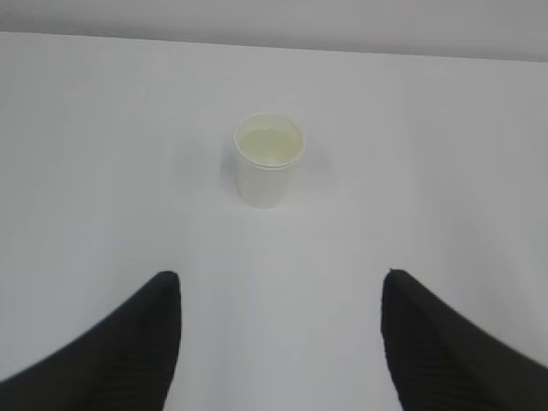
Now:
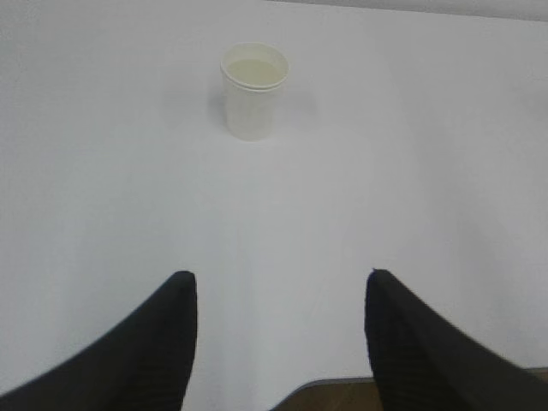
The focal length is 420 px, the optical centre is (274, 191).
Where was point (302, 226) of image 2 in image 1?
[317, 310]
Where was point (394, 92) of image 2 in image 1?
[413, 150]
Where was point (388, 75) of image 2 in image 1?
[407, 130]
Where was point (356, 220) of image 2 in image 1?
[374, 302]
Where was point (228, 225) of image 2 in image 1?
[239, 309]
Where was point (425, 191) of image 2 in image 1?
[447, 266]
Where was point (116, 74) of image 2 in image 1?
[127, 135]
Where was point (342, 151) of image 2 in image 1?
[359, 220]
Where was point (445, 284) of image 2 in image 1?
hidden
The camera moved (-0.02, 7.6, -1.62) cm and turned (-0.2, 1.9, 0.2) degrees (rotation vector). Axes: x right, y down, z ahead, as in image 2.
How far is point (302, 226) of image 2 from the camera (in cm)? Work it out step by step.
Match in image 1: (317, 310)
Lens distortion: small
Without the rotation = (317, 310) rotated by (0.2, -1.9, -0.2) degrees = (303, 308)
Disparity in y = 308 - 226 = 82 px
Pixels from centre = 308 - 191 = 117 px
Depth = (focal length × move down - pixels from centre × move ahead) / disparity = (420 × 7.6 - 117 × (-1.62)) / 82 = (3192 - (-189.54)) / 82 = 3381.54 / 82 = 41.2 cm
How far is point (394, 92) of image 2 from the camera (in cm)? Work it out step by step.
Match in image 1: (413, 150)
Lens distortion: small
Without the rotation = (413, 150) rotated by (0.2, -1.9, -0.2) degrees = (398, 148)
Disparity in y = 148 - 92 = 56 px
Pixels from centre = 148 - 191 = -43 px
Depth = (focal length × move down - pixels from centre × move ahead) / disparity = (420 × 7.6 - (-43) × (-1.62)) / 56 = (3192 - 69.66) / 56 = 3122.34 / 56 = 55.8 cm
